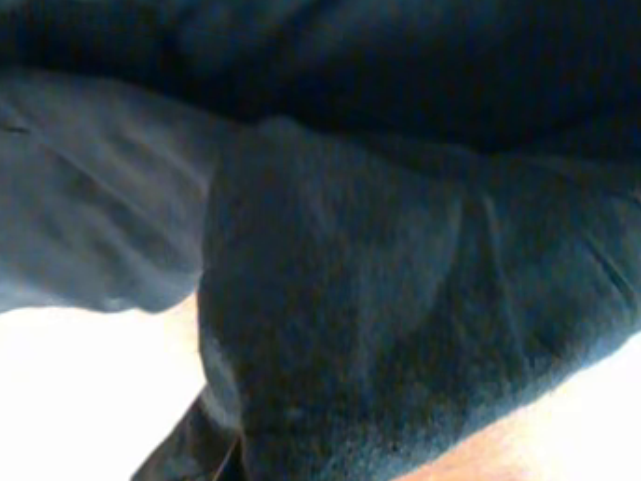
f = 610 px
Work out how far point (x=129, y=308) is from the camera's viewpoint. 230mm
Could you work out the distance between point (x=97, y=49) and point (x=263, y=426)? 162mm
Point (x=597, y=54) is how far from the camera? 219mm
